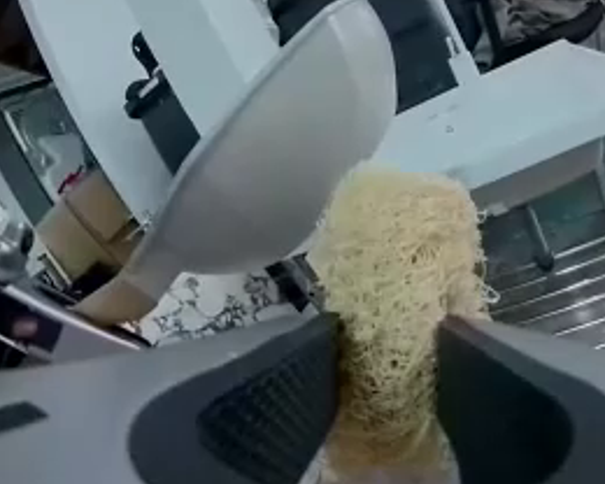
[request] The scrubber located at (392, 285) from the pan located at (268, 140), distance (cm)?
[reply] 11.8
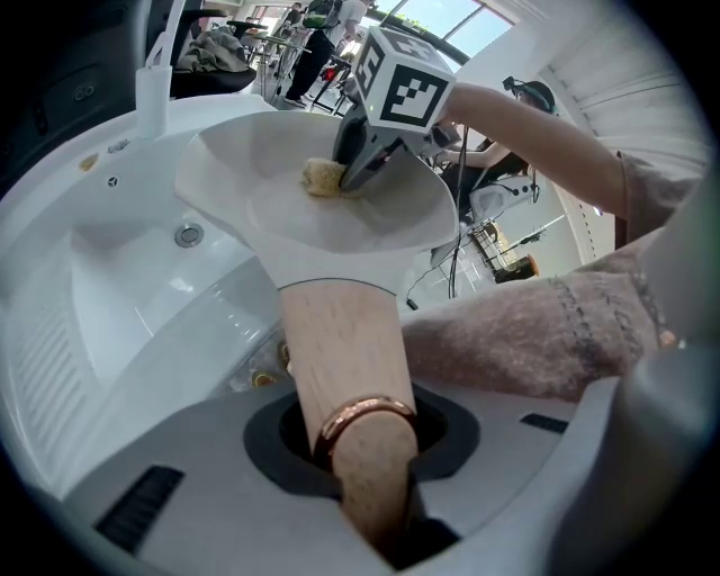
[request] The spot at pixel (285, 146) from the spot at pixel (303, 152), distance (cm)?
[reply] 3.2
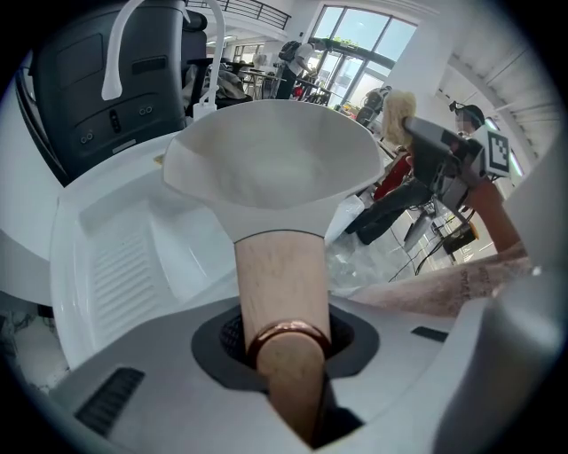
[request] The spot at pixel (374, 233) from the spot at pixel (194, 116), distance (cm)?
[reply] 200.6
